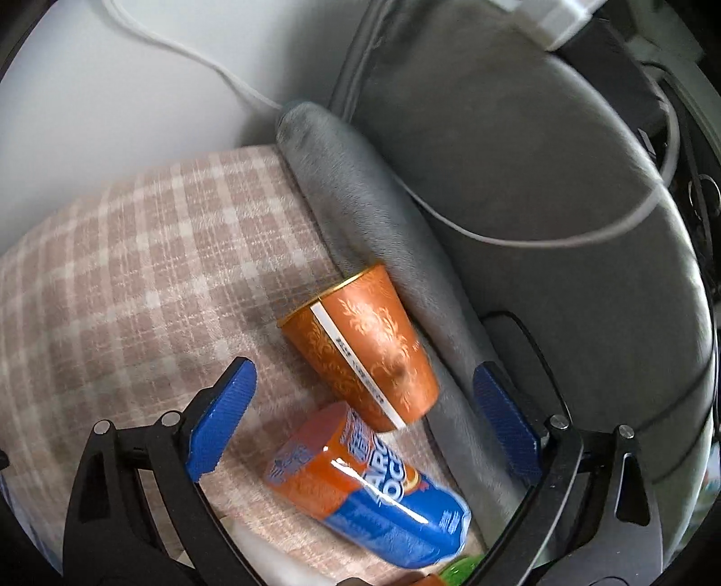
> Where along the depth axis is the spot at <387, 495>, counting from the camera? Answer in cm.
10
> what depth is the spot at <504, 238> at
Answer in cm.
15
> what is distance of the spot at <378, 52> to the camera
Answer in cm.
16
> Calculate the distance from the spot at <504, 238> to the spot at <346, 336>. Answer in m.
0.11
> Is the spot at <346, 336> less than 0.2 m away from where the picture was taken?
yes
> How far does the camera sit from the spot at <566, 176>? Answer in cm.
10
